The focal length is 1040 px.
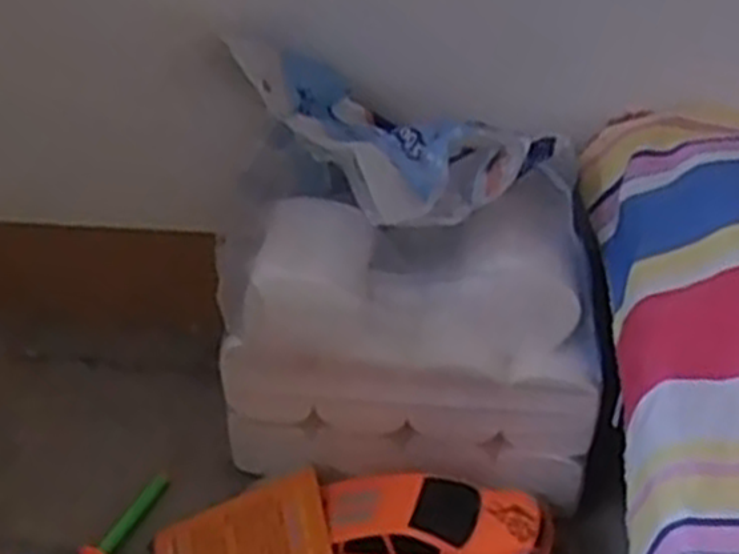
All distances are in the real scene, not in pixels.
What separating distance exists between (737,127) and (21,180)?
0.803 metres

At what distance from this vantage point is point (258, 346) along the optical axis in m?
0.982

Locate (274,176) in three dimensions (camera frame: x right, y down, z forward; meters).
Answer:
(-0.096, -0.102, 1.062)

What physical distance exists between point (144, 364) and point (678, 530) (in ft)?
2.458

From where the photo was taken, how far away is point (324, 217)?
100.2 centimetres

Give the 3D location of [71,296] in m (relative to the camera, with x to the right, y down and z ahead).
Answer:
(-0.371, 0.024, 1.307)

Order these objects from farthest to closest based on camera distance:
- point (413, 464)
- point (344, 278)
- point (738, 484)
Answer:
point (413, 464)
point (344, 278)
point (738, 484)

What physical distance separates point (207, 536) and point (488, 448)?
11.46 inches

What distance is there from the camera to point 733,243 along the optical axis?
33.20 inches

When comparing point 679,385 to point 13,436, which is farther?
point 13,436

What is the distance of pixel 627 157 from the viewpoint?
1.006 metres

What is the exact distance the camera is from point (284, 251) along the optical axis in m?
0.931

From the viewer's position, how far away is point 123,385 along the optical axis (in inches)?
47.44

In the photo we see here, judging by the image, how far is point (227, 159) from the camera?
3.867 feet

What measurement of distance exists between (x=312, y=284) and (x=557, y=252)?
232mm

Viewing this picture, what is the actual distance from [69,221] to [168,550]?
0.440 metres

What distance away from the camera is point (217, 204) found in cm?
121.7

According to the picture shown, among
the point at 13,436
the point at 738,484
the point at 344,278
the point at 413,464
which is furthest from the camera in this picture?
the point at 13,436

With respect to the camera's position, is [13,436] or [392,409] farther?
[13,436]

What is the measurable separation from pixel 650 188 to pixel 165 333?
0.648 meters

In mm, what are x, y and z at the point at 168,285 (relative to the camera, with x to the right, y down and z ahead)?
(-249, 11, 1298)

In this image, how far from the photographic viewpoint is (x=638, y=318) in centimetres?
83.8

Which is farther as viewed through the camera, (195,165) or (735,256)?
(195,165)
